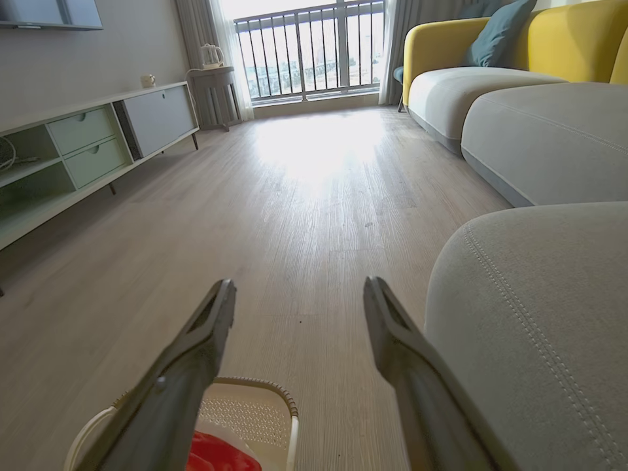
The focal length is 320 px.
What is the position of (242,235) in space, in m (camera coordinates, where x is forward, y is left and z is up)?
(1.254, 0.280, -0.002)

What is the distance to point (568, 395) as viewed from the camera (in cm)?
24.6

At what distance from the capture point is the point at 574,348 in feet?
0.873

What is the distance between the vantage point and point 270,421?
1.499ft

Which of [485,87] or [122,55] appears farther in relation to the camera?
[122,55]

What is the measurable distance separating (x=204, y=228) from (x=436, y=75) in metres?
1.763

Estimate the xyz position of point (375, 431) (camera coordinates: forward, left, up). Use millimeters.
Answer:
(566, -107, -340)

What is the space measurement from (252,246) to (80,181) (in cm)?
92.6

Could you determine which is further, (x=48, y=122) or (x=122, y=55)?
(x=122, y=55)

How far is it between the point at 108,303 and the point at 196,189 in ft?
3.088

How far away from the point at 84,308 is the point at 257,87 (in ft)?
10.882

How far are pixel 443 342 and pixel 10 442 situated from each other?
0.850 meters

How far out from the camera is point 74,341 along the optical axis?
2.738 feet

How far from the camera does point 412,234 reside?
3.679 feet

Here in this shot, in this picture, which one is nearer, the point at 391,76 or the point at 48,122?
the point at 48,122

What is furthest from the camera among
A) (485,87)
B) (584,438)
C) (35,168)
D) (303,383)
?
(485,87)

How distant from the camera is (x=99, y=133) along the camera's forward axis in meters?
1.536

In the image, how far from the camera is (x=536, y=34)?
183.5 centimetres

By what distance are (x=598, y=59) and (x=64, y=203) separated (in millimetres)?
2367

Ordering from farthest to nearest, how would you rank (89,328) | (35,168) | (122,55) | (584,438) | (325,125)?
(325,125) > (122,55) > (35,168) > (89,328) > (584,438)

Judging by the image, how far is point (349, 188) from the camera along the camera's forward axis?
1.540m

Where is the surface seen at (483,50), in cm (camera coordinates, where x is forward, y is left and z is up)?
(214.0, -110.2, 120.7)

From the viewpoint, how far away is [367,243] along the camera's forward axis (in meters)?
1.101
